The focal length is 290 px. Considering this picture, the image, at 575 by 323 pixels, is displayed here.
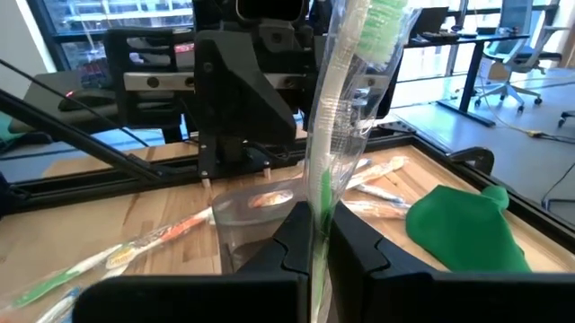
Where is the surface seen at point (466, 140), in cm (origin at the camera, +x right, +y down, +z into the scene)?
(154.9, -19.0, 259.1)

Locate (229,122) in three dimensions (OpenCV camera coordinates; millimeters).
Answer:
(-33, -20, 151)

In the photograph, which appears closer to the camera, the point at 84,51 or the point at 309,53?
the point at 309,53

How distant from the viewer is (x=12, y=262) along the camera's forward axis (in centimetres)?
35.5

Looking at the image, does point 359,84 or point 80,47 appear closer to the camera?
point 359,84

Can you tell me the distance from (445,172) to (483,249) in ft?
0.71

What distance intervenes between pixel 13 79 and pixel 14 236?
299.7 cm

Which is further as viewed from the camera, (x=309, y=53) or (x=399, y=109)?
(x=399, y=109)

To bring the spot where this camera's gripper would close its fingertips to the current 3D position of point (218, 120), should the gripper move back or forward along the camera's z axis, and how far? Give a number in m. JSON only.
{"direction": "forward", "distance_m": 0.045}

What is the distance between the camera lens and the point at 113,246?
0.37m

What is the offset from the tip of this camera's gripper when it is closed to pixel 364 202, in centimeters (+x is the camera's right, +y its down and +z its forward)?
(9.3, 4.1, 31.7)

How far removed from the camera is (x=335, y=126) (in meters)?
0.09

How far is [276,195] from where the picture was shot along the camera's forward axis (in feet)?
1.19

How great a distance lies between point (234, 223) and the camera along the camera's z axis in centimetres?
36.1

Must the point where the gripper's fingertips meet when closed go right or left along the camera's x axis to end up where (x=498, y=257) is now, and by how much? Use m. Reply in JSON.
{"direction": "right", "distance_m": 0.200}

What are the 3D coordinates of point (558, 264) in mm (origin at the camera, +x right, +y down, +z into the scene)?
(299, 116, 327)

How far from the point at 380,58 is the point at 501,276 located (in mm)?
64

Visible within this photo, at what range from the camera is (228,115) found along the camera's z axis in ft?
0.49

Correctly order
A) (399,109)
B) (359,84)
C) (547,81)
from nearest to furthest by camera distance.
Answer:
(359,84) → (399,109) → (547,81)

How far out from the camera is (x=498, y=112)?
3.08 metres

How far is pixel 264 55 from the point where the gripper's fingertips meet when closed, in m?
0.11

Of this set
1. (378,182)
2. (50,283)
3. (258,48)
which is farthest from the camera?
(378,182)

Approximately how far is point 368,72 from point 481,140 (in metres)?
3.00

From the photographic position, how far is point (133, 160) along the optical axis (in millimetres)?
466

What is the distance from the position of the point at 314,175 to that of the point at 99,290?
0.06 meters

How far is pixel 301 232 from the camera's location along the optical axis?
0.08 metres

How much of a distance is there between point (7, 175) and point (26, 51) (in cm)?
109.9
